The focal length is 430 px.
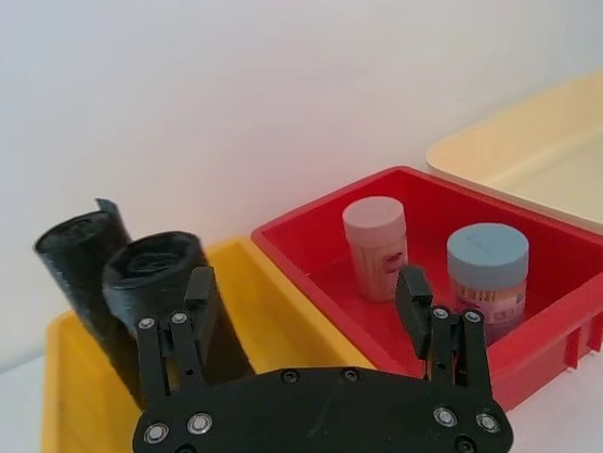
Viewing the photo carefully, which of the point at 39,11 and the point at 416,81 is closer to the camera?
the point at 39,11

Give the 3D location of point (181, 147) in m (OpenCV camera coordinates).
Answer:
(-0.116, -0.076, 0.414)

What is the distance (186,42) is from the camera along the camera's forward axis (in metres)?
0.375

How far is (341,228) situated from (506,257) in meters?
0.210

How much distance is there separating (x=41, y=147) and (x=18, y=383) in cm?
22.8

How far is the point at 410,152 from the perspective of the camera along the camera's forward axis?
0.536 metres

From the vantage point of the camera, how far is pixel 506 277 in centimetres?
27.4

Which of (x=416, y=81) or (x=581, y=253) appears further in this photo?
(x=416, y=81)

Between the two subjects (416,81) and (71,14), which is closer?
(71,14)

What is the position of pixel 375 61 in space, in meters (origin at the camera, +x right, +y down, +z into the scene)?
(0.081, -0.180, 0.470)

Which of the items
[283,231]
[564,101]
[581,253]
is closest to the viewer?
[581,253]

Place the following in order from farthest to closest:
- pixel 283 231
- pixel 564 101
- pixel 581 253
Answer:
pixel 564 101 → pixel 283 231 → pixel 581 253

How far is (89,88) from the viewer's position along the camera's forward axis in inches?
13.98

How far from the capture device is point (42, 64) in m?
0.334

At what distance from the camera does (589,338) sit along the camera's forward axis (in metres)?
0.298

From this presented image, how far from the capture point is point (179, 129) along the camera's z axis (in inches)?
15.93

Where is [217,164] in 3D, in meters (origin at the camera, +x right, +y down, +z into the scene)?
(-0.086, -0.063, 0.436)

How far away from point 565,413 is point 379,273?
16.9cm

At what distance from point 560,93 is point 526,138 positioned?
89mm

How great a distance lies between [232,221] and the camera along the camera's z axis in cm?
47.3

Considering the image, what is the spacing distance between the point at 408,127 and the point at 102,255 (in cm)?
39.2

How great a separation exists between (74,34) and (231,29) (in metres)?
0.129

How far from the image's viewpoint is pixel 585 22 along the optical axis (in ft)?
1.959
